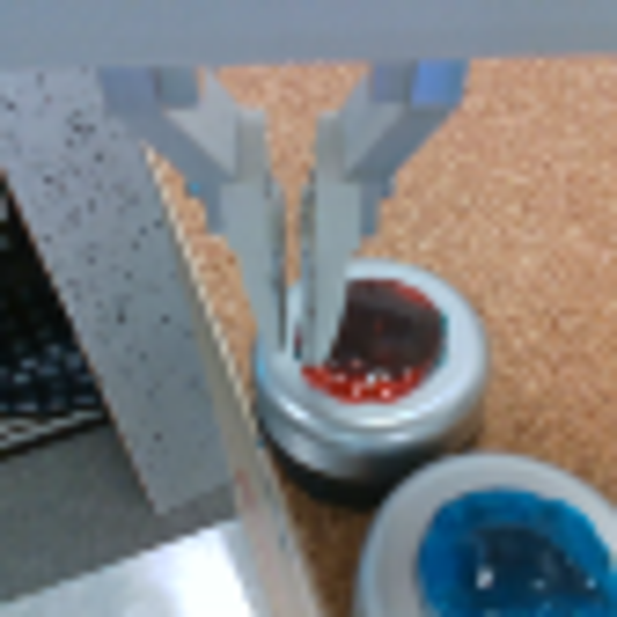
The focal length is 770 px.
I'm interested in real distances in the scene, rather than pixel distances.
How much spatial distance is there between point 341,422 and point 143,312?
1109 millimetres

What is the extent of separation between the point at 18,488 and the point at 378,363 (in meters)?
1.675

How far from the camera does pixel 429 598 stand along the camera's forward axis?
6.42 inches

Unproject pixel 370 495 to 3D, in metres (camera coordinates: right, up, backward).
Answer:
(0.015, -0.052, -0.217)

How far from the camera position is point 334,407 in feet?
0.680

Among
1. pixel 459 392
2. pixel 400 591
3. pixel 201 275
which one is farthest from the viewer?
pixel 201 275

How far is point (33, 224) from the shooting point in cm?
107.1

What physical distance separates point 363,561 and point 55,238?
39.93 inches

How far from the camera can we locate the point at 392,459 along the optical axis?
0.676 ft

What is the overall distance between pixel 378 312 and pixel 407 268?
0.026 metres

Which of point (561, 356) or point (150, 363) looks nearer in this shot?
point (561, 356)

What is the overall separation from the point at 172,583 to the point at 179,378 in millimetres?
769

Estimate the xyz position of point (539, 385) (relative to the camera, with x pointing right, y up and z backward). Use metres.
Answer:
(0.072, -0.025, -0.250)

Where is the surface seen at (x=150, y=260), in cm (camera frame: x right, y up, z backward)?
(-25.8, 7.7, -120.5)

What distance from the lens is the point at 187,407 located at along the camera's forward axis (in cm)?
148.2

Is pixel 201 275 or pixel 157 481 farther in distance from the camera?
pixel 157 481

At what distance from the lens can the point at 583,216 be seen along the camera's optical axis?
0.301 m

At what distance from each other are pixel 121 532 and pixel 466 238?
4.864ft

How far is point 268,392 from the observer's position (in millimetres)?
217

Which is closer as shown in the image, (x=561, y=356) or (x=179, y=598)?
(x=561, y=356)

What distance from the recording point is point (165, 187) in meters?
0.329

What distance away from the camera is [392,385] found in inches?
8.14

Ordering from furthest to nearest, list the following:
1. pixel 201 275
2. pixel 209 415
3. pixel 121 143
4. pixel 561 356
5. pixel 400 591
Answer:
pixel 209 415 > pixel 121 143 > pixel 201 275 > pixel 561 356 > pixel 400 591
